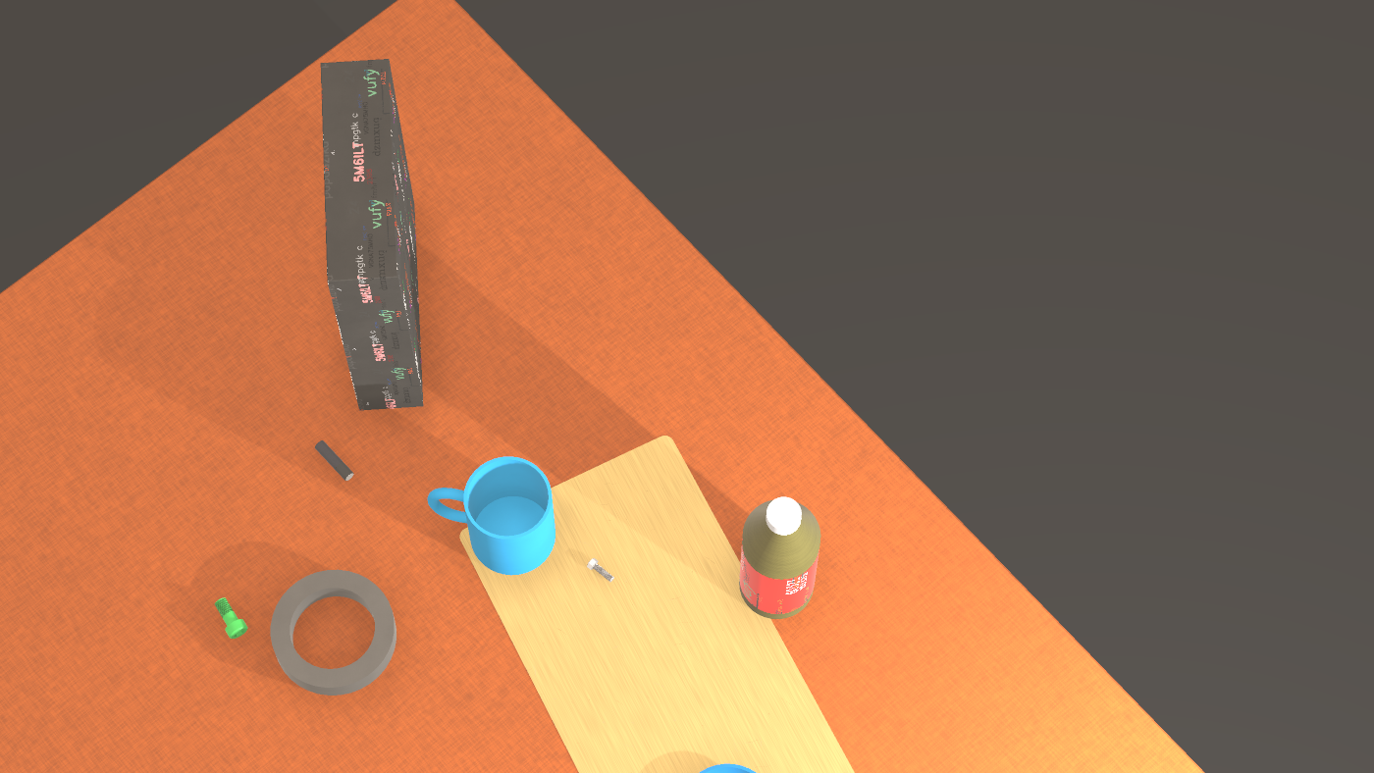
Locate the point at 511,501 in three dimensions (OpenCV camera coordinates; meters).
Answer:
(-0.160, 0.106, 2.722)

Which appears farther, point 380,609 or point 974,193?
point 974,193

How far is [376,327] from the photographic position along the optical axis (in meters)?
2.589

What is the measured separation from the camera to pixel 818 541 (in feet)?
8.446

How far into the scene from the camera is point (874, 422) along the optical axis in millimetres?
3673

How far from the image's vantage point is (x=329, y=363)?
109.42 inches

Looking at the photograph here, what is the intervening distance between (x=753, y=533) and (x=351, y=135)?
19.11 inches

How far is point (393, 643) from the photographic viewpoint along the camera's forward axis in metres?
2.656

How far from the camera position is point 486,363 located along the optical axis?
9.122ft

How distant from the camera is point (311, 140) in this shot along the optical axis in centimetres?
286.9

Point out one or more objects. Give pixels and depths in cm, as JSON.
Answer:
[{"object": "box", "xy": [371, 233], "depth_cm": 251.3}, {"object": "mug", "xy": [504, 514], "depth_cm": 271.7}]

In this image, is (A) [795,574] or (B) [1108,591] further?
(B) [1108,591]

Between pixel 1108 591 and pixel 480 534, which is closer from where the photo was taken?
pixel 480 534

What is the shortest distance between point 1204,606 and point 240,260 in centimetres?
135.2

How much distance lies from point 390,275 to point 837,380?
1.276 meters

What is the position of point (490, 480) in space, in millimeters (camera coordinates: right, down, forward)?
(-177, 84, 2672)

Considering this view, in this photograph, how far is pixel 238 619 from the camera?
2664 millimetres

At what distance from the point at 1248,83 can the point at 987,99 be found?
0.341m
